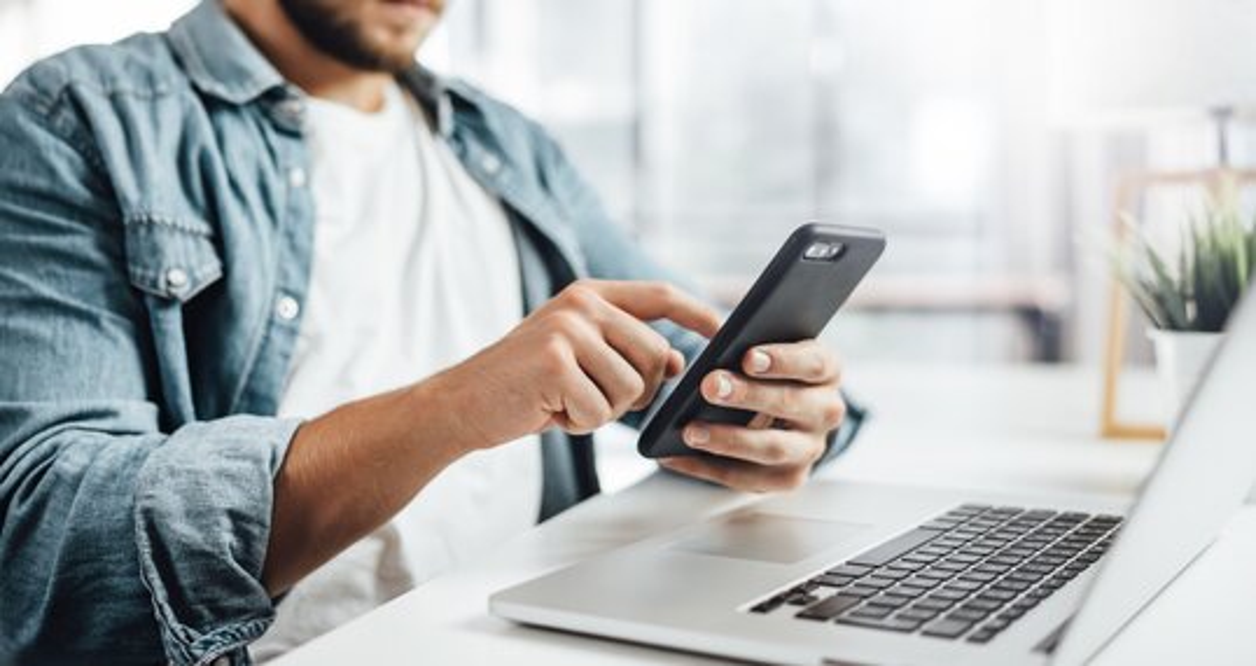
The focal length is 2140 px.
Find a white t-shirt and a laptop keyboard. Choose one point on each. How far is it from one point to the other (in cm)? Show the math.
White t-shirt: at (398, 335), depth: about 160.5 cm
Laptop keyboard: at (956, 571), depth: about 112.1 cm
Difference across the image: about 36.5 cm
Depth difference = 160.5 - 112.1 = 48.4 cm
Total distance = sqrt(difference across the image^2 + depth difference^2) = sqrt(36.5^2 + 48.4^2) = 60.6 cm
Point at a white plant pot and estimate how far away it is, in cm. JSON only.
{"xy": [1182, 363], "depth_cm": 155.3}
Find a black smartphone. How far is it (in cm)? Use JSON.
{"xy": [769, 321], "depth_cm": 121.2}
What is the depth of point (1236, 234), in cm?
159.0
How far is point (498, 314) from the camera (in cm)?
165.9
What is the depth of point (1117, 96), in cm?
181.9
